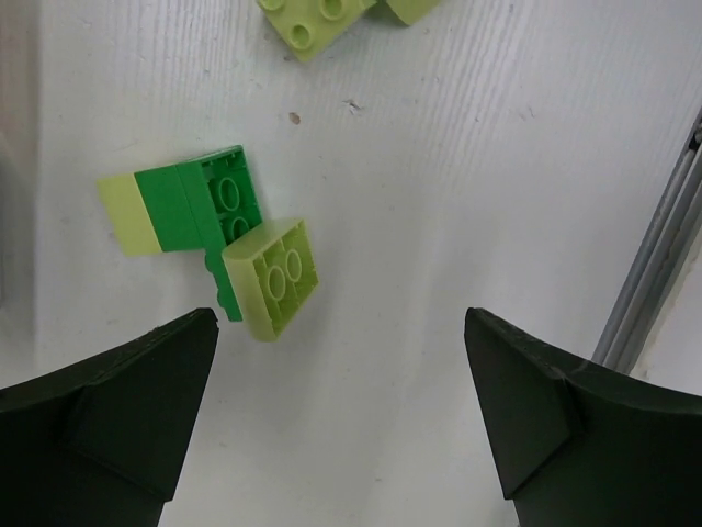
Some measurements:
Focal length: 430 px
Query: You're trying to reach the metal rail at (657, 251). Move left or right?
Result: right
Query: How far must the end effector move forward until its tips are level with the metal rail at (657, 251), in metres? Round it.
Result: 0.08
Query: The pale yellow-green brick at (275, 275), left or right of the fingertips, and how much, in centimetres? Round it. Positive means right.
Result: -2
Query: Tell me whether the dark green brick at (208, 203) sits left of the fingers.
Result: yes
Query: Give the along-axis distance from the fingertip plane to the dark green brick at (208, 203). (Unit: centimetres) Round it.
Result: 3
